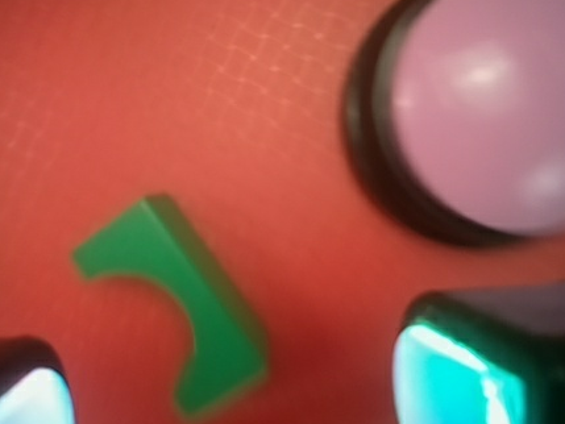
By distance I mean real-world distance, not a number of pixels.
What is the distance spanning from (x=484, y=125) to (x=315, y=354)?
8.7 centimetres

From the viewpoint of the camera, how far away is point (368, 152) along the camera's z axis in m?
0.132

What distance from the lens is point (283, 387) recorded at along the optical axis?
5.79 inches

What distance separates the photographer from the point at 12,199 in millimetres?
143

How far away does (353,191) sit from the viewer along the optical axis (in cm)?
14.6

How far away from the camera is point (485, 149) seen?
0.381 feet

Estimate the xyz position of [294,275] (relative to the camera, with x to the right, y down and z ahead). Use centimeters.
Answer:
(0.4, 2.1, 14.6)

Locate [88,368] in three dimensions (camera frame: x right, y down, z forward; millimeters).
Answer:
(-68, 55, 146)

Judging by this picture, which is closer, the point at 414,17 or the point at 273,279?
the point at 414,17

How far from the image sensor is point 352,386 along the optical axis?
0.484ft

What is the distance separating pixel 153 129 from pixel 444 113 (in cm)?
9.0

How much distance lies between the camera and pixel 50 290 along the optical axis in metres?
0.145

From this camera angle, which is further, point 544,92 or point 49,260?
point 49,260

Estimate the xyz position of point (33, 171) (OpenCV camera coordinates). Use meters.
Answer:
(-0.087, -0.014, 0.143)

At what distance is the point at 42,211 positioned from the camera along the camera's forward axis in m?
0.143

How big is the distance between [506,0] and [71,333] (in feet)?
0.551

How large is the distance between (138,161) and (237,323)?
0.211ft

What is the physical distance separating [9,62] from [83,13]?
3.2cm

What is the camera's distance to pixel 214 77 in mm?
143

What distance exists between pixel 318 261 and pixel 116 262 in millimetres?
65

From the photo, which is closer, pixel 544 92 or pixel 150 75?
pixel 544 92
